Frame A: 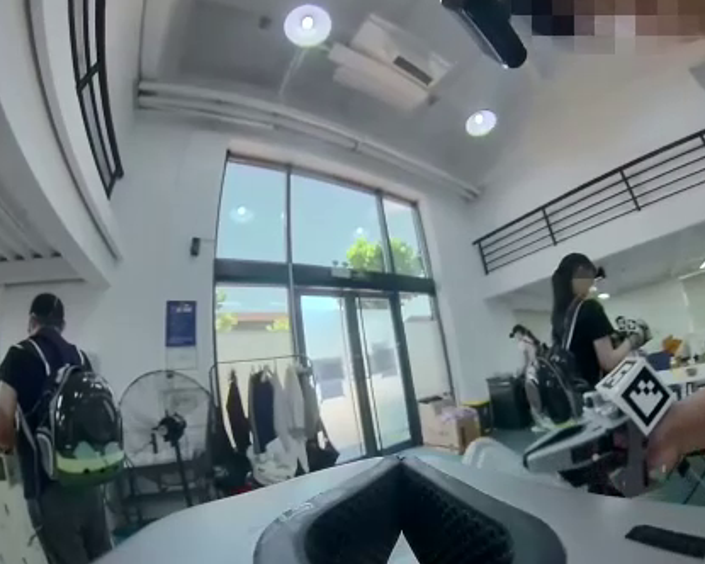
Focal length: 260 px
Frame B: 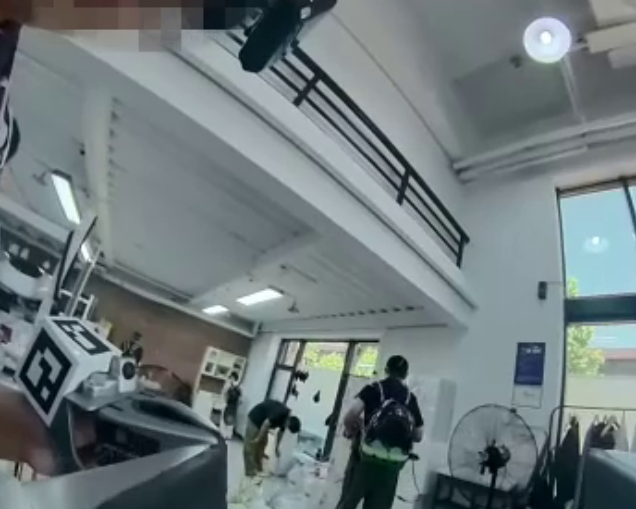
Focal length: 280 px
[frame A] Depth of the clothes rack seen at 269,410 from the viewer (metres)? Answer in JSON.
{"value_m": 2.2}
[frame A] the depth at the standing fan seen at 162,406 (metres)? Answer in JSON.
{"value_m": 1.6}
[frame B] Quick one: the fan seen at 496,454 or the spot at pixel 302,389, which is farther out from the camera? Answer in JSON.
{"value": "spot at pixel 302,389"}
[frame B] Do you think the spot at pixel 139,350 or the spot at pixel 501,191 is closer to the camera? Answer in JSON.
{"value": "spot at pixel 501,191"}
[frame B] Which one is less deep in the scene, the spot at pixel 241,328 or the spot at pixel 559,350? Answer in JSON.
{"value": "spot at pixel 559,350"}
